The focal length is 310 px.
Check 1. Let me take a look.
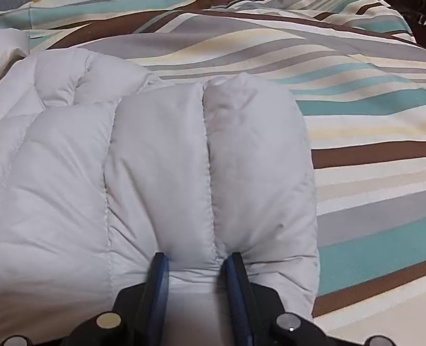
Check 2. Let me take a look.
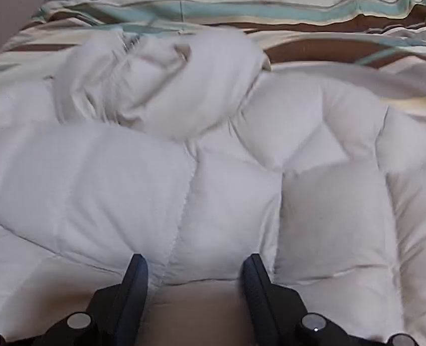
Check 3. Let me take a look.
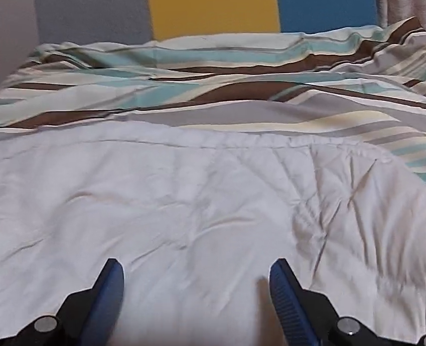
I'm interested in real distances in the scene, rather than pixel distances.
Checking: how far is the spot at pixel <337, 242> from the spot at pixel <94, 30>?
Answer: about 0.917 metres
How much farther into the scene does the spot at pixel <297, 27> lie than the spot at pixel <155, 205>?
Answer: about 0.675 metres
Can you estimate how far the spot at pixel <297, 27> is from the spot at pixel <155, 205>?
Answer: about 0.873 metres
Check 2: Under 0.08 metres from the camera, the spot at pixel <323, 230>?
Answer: no
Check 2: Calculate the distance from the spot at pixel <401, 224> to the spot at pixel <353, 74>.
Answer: about 0.178 metres
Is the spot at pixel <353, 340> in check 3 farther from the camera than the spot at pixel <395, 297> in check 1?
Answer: no
